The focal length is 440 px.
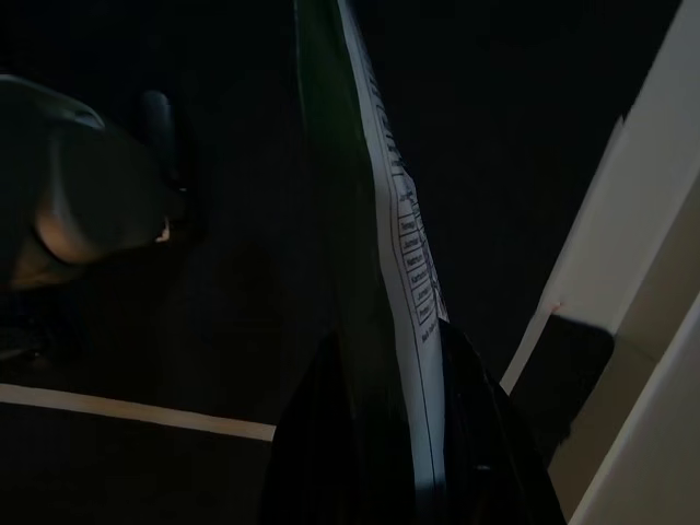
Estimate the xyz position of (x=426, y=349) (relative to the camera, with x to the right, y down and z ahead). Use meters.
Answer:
(0.012, 0.015, 0.071)

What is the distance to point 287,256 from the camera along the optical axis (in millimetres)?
601

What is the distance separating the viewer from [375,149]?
0.229 ft

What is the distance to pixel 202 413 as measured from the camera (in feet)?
2.204

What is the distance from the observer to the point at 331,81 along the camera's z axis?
72 millimetres

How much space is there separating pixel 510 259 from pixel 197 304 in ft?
1.482

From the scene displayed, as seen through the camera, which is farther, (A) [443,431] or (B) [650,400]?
(B) [650,400]

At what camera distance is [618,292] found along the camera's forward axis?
0.671m

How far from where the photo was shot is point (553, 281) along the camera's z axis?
0.660 metres

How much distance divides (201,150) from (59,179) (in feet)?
1.242

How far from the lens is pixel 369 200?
0.226 ft

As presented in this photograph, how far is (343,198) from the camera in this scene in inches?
2.76

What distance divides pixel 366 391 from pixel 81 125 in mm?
213

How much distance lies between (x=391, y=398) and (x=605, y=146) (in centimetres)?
67.8

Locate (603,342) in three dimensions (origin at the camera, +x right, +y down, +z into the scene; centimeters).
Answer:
(39.8, 13.7, 69.2)

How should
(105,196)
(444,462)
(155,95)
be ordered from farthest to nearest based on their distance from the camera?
1. (155,95)
2. (105,196)
3. (444,462)

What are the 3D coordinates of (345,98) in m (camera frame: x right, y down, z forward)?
(-0.001, -0.025, 0.071)

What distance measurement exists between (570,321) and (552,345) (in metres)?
0.047

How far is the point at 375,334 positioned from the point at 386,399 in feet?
0.033

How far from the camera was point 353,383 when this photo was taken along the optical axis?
0.229ft

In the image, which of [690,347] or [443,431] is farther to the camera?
[690,347]

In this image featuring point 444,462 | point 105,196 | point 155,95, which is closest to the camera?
point 444,462

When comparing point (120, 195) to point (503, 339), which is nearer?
point (120, 195)
